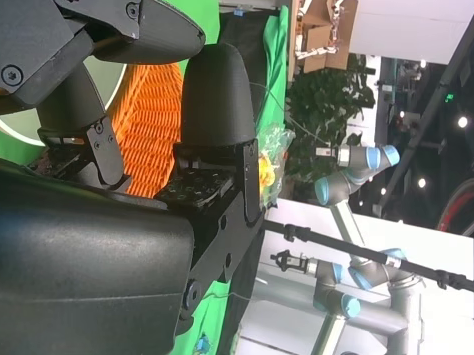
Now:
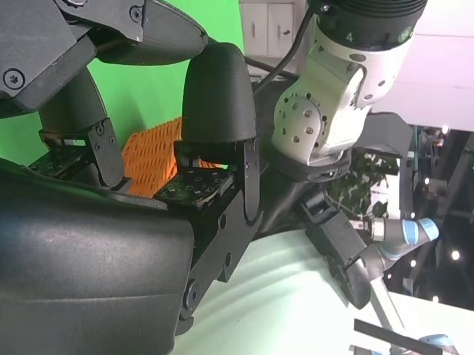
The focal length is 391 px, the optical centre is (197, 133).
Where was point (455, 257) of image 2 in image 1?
[421, 185]
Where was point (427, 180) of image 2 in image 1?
[402, 113]
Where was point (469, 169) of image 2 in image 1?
[442, 102]
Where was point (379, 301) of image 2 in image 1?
[343, 221]
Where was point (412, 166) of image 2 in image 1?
[389, 100]
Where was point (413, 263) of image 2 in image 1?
[383, 191]
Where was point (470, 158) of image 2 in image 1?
[444, 91]
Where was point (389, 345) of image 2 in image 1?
[349, 257]
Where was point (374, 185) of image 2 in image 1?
[350, 118]
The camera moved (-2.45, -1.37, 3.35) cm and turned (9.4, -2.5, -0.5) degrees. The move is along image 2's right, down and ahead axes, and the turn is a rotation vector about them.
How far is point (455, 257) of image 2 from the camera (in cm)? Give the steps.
In image 1: (421, 185)
Lens distortion: small
Without the rotation = (421, 185) rotated by (-9.4, 2.5, 0.5) degrees = (453, 257)
Shift in x = 453 - 455 = -2 px, too small to triangulate
Estimated depth ≈ 560.1 cm
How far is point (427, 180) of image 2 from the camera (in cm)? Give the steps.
In image 1: (402, 113)
Lens distortion: small
Without the rotation = (402, 113) rotated by (-9.4, 2.5, 0.5) degrees = (425, 180)
Shift in x = 425 - 427 = -2 px, too small to triangulate
Estimated depth ≈ 592.0 cm
